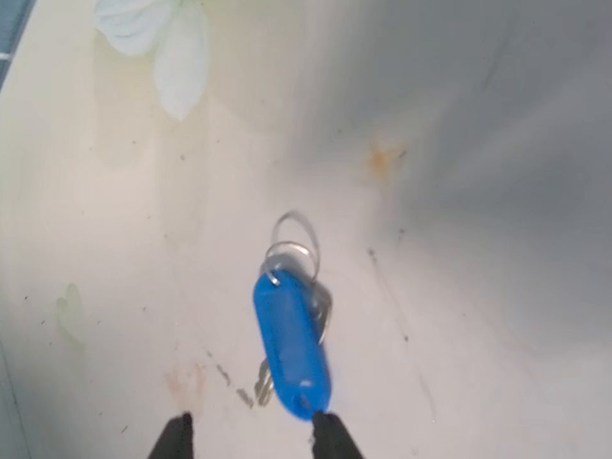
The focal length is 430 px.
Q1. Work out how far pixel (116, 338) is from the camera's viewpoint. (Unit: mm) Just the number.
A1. 220

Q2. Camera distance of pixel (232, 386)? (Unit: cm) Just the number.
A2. 17.7

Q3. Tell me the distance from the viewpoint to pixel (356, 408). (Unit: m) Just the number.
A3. 0.146

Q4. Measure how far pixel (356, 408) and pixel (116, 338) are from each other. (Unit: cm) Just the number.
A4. 13.7

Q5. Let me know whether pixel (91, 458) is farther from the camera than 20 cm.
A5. yep

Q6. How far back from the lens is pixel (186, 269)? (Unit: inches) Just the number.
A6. 7.2

